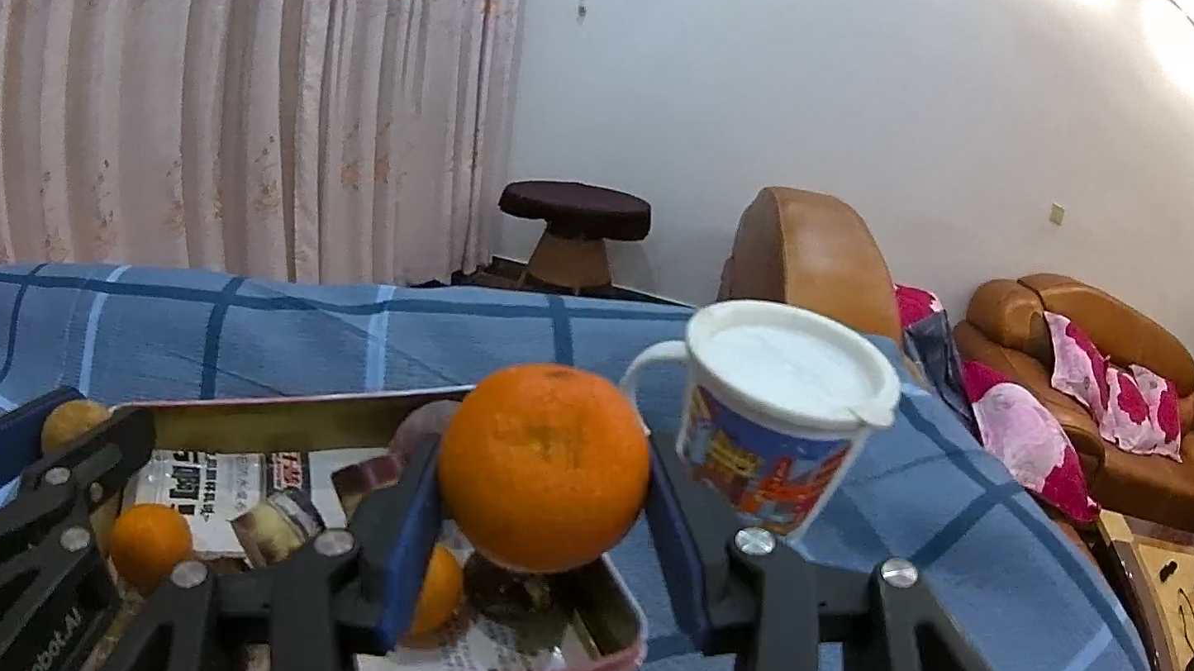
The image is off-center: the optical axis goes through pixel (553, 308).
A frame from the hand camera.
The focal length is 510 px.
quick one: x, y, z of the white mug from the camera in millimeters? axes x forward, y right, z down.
172, 93, 28
